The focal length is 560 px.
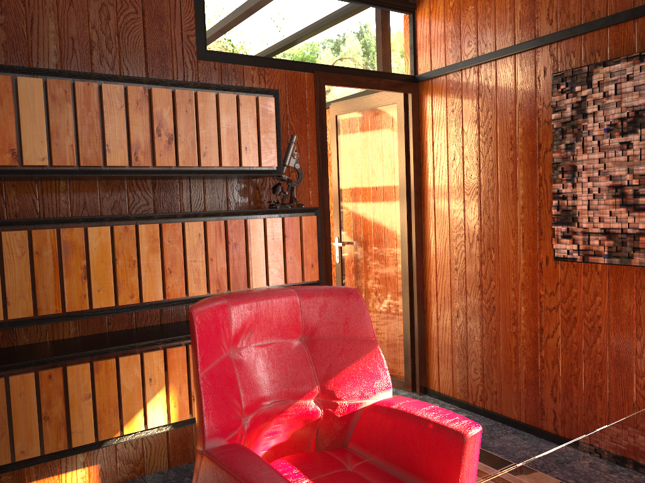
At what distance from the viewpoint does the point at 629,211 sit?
2.32m

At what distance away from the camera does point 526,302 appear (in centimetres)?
284

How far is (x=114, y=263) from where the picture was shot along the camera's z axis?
86.0 inches

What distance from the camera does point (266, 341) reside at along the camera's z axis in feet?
5.58

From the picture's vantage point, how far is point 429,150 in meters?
3.35

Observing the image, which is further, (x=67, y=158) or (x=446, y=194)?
(x=446, y=194)

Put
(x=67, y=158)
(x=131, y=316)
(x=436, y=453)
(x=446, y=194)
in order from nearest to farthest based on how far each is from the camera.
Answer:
(x=436, y=453), (x=67, y=158), (x=131, y=316), (x=446, y=194)

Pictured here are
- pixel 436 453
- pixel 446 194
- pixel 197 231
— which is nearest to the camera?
pixel 436 453

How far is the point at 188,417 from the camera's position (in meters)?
2.34

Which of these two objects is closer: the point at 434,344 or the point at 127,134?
the point at 127,134

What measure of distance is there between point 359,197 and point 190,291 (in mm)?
1715

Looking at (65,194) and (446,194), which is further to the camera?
(446,194)

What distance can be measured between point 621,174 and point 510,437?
4.58 ft

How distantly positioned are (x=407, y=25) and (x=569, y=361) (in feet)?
6.93

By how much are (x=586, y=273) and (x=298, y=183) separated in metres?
1.40

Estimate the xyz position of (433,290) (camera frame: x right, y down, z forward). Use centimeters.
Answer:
(67, 30, 341)

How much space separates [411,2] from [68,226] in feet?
7.80

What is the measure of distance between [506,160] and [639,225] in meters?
0.78

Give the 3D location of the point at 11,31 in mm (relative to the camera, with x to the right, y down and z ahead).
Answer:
(-1233, -834, 2216)

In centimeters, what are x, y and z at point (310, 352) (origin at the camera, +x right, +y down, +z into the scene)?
(-4, 34, 173)

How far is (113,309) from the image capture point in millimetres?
2186

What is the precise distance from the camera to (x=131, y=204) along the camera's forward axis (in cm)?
249

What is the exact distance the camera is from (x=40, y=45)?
227 cm
